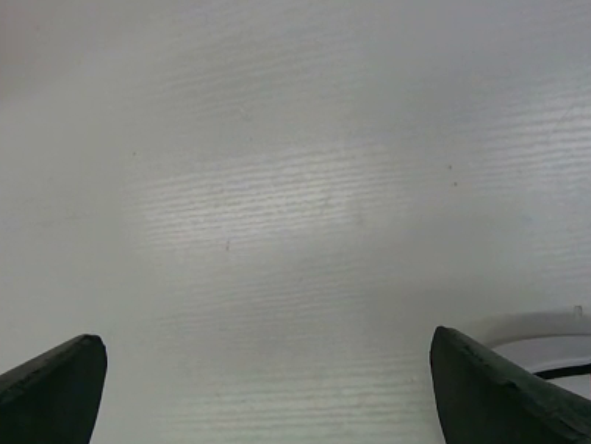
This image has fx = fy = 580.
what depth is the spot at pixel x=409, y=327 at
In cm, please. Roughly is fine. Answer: Approximately 27cm
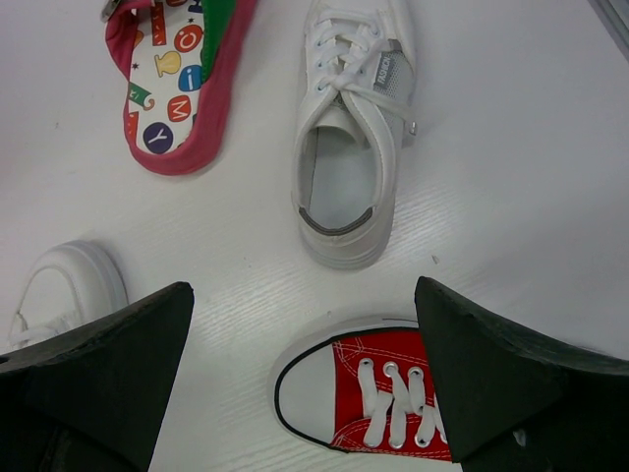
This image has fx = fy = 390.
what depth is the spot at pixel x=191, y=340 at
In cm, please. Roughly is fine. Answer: Approximately 32cm
